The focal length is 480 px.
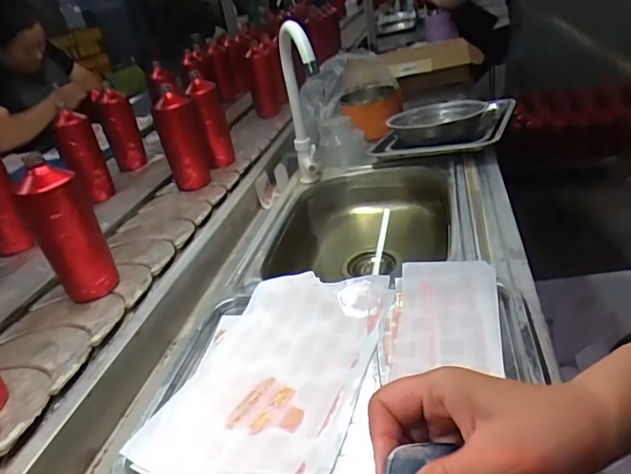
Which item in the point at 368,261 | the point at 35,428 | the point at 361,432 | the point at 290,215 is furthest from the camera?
the point at 290,215

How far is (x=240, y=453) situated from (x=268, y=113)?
1.309m

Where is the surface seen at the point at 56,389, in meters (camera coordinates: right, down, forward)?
(-0.286, 0.168, 0.534)

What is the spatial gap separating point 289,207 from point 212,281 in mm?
224

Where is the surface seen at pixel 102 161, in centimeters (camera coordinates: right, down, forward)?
(-45.6, -16.1, 103.4)

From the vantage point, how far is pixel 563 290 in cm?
120.1

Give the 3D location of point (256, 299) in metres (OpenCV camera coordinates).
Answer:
(-0.077, 0.081, 0.626)

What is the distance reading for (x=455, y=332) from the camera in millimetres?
508

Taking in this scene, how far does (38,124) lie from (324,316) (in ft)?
4.796

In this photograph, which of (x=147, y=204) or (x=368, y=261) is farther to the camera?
(x=147, y=204)

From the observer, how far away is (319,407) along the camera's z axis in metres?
0.472

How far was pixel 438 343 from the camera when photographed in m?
0.493

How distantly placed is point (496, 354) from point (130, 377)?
1.358ft

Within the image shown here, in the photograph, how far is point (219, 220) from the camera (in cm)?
80.0

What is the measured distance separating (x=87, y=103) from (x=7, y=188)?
3.013ft

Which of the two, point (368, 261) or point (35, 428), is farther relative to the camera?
point (368, 261)

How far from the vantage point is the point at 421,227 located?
0.930 metres

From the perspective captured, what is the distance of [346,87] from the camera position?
3.987 feet

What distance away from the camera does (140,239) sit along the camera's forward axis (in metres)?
0.841

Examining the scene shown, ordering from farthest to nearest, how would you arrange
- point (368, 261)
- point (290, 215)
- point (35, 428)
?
point (290, 215) → point (368, 261) → point (35, 428)

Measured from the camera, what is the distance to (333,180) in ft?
3.283

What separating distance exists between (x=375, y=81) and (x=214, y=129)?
46.7 cm

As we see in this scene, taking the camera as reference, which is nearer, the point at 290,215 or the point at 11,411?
the point at 11,411
